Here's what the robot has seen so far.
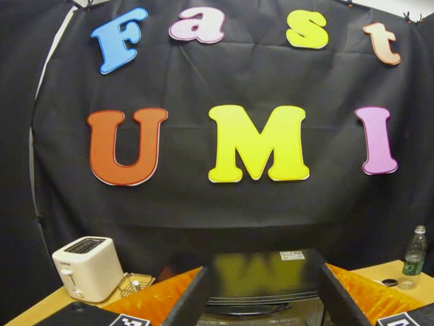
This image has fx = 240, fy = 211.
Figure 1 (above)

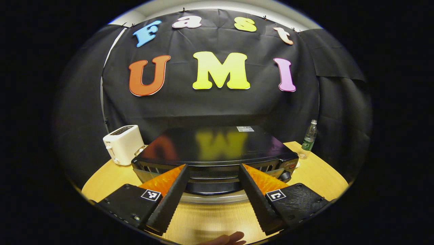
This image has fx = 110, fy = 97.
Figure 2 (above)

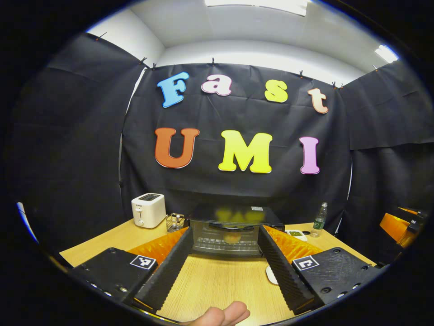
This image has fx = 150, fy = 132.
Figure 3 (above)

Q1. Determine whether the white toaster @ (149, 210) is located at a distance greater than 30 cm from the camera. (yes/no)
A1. yes

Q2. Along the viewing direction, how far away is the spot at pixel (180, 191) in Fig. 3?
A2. The spot at pixel (180, 191) in Fig. 3 sits about 81.5 cm away.

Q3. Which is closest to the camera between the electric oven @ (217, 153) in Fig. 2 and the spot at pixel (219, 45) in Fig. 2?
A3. the electric oven @ (217, 153) in Fig. 2

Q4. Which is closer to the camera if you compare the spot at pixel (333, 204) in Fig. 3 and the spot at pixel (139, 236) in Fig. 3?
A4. The spot at pixel (139, 236) in Fig. 3 is closest.

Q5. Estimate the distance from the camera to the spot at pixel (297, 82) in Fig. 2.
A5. Roughly 55.0 cm.

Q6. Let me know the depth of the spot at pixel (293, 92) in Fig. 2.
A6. I'd say 57.0 cm.

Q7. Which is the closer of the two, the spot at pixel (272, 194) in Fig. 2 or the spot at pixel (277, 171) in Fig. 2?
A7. The spot at pixel (272, 194) in Fig. 2, I think.

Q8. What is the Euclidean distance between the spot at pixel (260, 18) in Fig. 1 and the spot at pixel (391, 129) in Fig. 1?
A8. Straight line: 70.8 cm.

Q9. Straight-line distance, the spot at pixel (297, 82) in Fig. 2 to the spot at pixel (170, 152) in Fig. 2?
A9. Best guess: 85.5 cm.

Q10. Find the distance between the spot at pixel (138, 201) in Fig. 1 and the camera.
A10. About 73.0 cm from the camera.

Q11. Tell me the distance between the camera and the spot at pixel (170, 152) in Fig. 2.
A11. Approximately 18.8 cm.

